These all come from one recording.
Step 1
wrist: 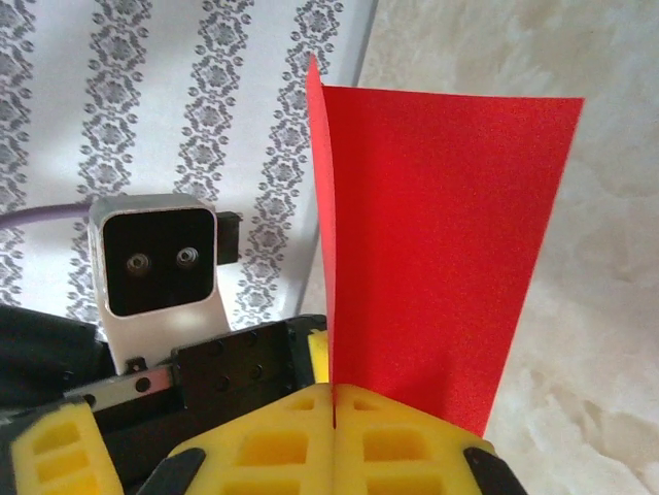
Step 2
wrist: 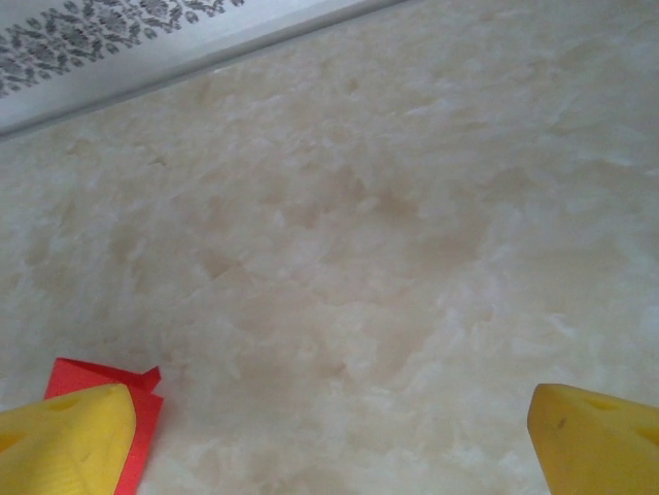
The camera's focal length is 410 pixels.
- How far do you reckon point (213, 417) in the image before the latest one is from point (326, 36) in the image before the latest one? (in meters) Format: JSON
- {"answer_m": 0.620}
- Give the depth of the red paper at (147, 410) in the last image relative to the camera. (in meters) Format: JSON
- {"answer_m": 0.306}
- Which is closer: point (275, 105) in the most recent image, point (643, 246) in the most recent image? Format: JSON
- {"answer": "point (643, 246) in the most recent image"}
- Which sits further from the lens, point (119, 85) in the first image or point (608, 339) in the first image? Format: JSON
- {"answer": "point (119, 85) in the first image"}
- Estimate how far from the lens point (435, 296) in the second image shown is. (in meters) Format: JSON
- {"answer_m": 0.280}
